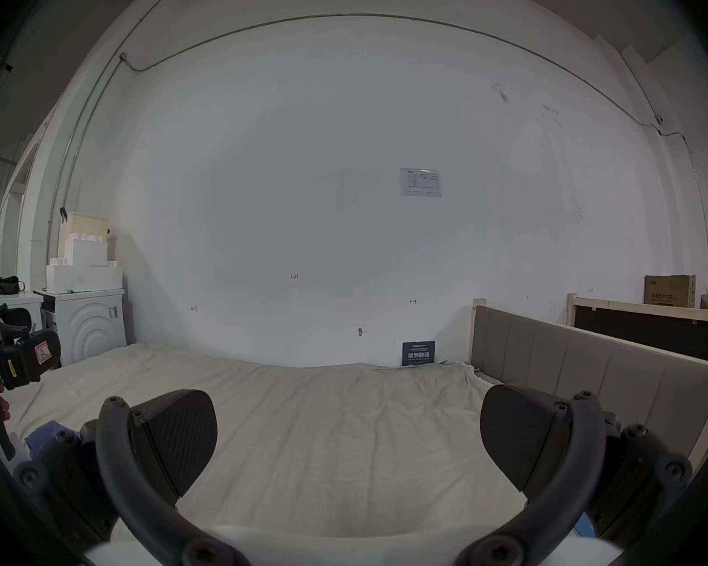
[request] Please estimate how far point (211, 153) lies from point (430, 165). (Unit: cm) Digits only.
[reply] 132.9
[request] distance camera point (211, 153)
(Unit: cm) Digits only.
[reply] 117.0
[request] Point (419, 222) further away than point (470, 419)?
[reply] Yes.
